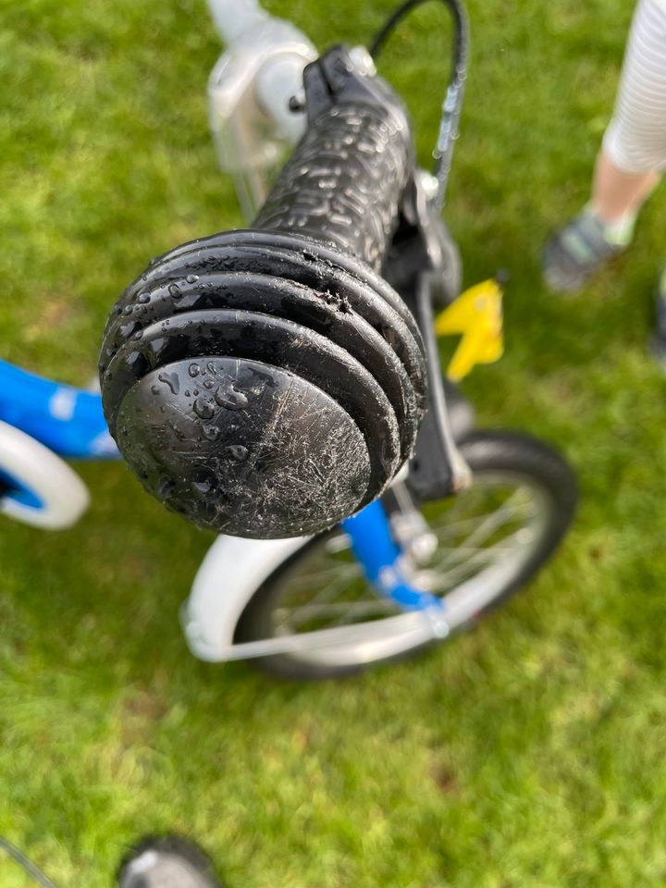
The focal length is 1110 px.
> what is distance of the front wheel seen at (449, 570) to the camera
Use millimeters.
1197 millimeters
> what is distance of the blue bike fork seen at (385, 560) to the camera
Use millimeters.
976 millimeters
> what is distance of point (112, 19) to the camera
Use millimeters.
1353 millimeters
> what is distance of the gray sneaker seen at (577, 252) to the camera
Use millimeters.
1260 millimeters
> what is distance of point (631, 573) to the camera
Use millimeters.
1212 millimeters
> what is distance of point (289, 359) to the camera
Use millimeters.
578 millimeters
